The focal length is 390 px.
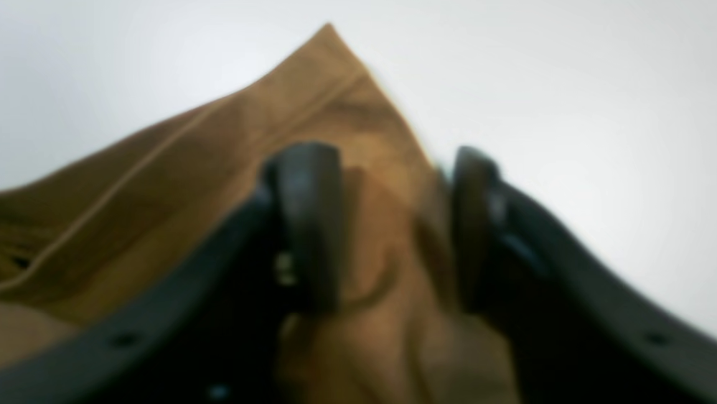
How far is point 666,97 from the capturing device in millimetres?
103

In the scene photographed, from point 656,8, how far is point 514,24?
1.61 inches

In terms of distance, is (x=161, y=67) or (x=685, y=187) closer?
(x=685, y=187)

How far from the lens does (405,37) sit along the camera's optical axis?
12.1 cm

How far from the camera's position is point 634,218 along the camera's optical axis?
0.331ft

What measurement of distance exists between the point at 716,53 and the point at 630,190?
0.154 ft

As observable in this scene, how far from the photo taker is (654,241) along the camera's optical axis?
3.90 inches

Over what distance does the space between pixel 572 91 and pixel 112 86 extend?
150 mm

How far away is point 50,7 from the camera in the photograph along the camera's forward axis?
152 millimetres

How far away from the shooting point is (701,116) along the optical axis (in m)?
0.100

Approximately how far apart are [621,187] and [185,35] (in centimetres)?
14.6

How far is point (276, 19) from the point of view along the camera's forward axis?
0.434ft

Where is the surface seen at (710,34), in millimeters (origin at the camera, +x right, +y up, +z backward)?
(101, 48, -103)

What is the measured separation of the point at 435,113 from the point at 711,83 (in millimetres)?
78

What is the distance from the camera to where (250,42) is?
0.133m

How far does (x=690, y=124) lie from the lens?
10.1 cm

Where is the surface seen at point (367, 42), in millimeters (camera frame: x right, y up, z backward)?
(3, 49, -123)

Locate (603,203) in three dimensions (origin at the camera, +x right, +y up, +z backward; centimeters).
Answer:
(6.8, 0.0, -10.3)

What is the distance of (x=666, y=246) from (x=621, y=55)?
56mm
